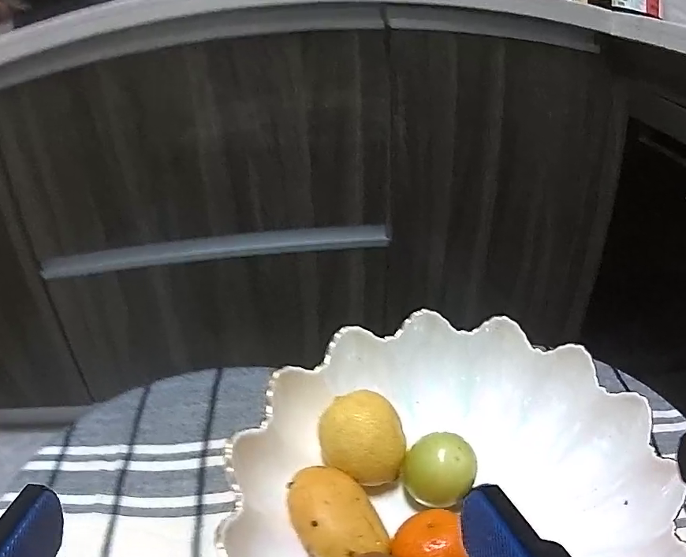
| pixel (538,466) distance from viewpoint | 31.3cm |
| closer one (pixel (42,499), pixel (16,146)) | Pixel (42,499) |
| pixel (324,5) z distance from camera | 58.6cm |
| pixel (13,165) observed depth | 61.4cm |
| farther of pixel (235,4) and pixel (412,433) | Pixel (235,4) |
